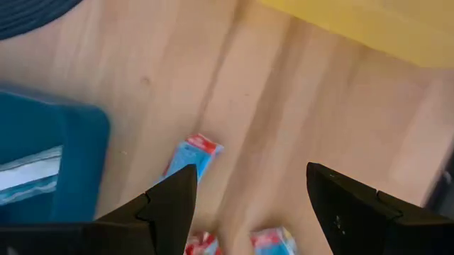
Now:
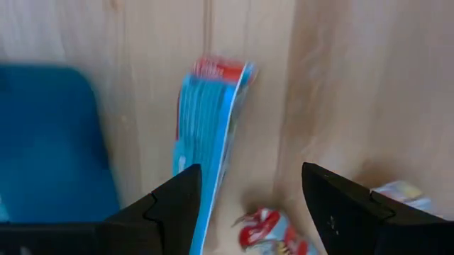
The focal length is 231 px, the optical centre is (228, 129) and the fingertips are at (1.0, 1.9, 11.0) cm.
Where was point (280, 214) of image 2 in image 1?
[215, 237]
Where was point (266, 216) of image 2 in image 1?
[206, 237]
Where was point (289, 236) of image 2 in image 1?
[217, 253]
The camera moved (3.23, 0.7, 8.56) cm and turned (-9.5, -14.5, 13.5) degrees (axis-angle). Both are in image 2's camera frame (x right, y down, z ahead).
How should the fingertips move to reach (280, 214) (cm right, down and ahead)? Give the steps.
In image 1: (215, 237)
Lens distortion: small
Corrected for the turn = (215, 237) rotated by (9.5, 14.5, -13.5) degrees = (293, 189)
Disparity in y = 189 - 214 = -25 px
Pixels from centre = 189 - 129 = 60 px
Depth = (focal length · move down - pixels from centre · move ahead) / disparity = (231 · 0.7 - 60 · 8.56) / (-25) = (161.7 - 513.6) / (-25) = -351.9 / (-25) = 14.1 cm
Right of the camera = (x - centre x) · depth / focal length = (280 - 228) · 14.1 / 231 = 3.2 cm
Down from the camera = (y - centre y) · depth / focal length = (214 - 129) · 14.1 / 231 = 5.2 cm
Offset = (right, down, depth) - fingertips = (3.2, 5.2, 14.1) - (1.0, 1.9, 11.0) = (2.2, 3.3, 3.1) cm
Would closing now pinch that exact spot? no
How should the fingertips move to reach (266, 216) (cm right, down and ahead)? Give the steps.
In image 1: (206, 237)
Lens distortion: small
Corrected for the turn = (206, 237) rotated by (9.5, 14.5, -13.5) degrees = (285, 190)
Disparity in y = 190 - 216 = -26 px
Pixels from centre = 190 - 129 = 61 px
Depth = (focal length · move down - pixels from centre · move ahead) / disparity = (231 · 0.7 - 61 · 8.56) / (-26) = (161.7 - 522.16) / (-26) = -360.46 / (-26) = 13.9 cm
Right of the camera = (x - centre x) · depth / focal length = (266 - 228) · 13.9 / 231 = 2.3 cm
Down from the camera = (y - centre y) · depth / focal length = (216 - 129) · 13.9 / 231 = 5.2 cm
Offset = (right, down, depth) - fingertips = (2.3, 5.2, 13.9) - (1.0, 1.9, 11.0) = (1.3, 3.3, 2.9) cm
Would closing now pinch that exact spot? no
